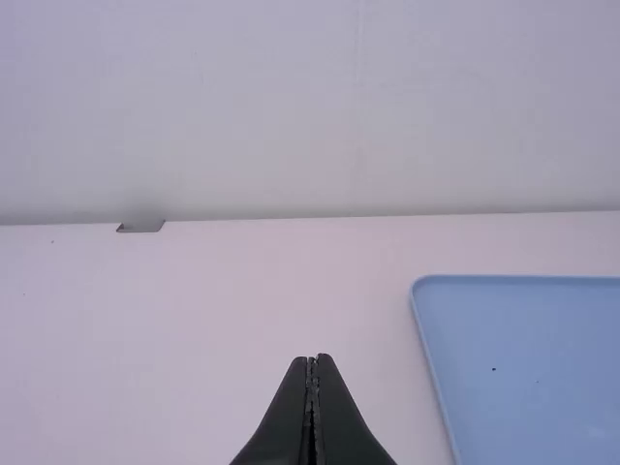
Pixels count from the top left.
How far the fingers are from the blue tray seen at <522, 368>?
Around 30.3 cm to the blue tray seen at <522, 368>.
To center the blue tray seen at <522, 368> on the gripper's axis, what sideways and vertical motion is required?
To line the gripper up with the blue tray seen at <522, 368> in its own frame, it should move 18.1 cm to the right and 17.1 cm down.
